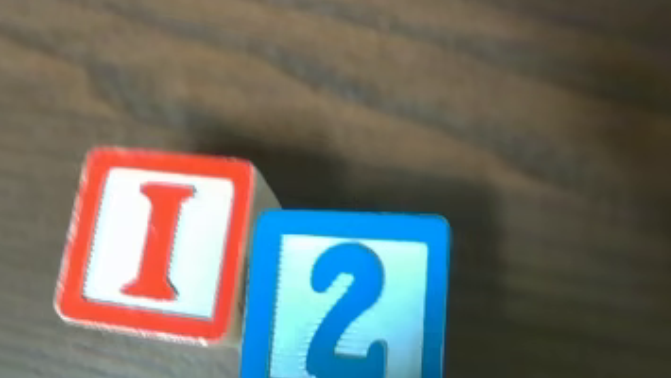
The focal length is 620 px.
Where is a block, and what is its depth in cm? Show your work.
Position in the image: (350, 269)
Endpoints: (248, 306), (444, 318)
Span in the image = √((444 - 248)² + (318 - 306)²) = 196 px
Real span ≈ 2.9 cm
Distance = focal length · real span / span in the image = 620 · 2.9 / 196 = 9.2 cm
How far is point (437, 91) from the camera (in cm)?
12.7
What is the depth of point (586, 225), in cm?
11.6
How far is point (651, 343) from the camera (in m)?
0.11
